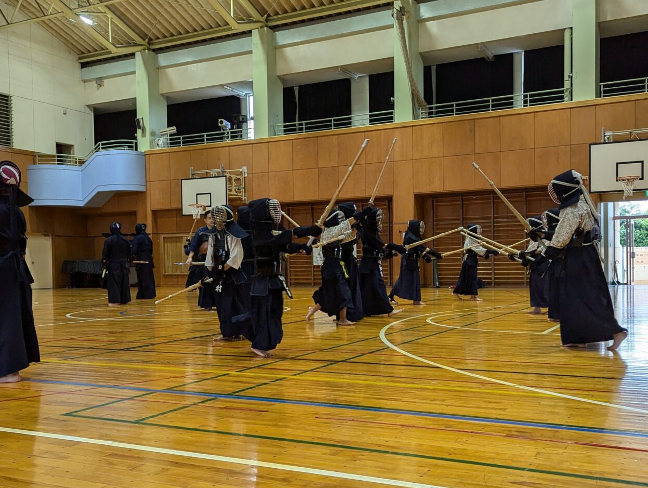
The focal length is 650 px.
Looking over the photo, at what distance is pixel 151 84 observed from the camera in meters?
24.0

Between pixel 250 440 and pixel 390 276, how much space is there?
53.6ft

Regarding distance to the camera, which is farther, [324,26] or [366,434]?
[324,26]

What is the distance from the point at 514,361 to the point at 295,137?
16.2 meters

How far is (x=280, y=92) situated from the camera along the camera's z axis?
878 inches

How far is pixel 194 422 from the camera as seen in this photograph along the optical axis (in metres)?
3.71

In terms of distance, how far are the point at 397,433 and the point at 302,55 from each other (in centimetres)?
1961

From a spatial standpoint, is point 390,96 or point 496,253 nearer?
point 496,253

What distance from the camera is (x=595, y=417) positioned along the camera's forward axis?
3542 mm

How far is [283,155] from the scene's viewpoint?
21.2 metres

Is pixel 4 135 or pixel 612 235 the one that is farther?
pixel 4 135

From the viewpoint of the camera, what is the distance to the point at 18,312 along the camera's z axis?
516 centimetres

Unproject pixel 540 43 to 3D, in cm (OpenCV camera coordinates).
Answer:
(625, -578, 1894)

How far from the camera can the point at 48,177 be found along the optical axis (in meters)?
24.1

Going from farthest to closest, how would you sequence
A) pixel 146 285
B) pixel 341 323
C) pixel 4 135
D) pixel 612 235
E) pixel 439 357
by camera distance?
1. pixel 4 135
2. pixel 612 235
3. pixel 146 285
4. pixel 341 323
5. pixel 439 357

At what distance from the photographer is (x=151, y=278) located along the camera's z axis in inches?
637

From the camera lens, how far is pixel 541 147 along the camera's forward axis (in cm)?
1767

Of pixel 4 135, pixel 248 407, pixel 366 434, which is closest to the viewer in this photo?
pixel 366 434

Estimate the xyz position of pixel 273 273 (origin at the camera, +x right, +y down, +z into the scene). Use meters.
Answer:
(-0.49, 0.29, 6.32)

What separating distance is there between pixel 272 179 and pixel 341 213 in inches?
501

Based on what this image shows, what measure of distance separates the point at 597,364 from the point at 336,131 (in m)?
15.8

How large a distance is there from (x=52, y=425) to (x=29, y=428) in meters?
0.12

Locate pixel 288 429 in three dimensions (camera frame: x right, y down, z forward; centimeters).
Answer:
(-19, 101, 351)
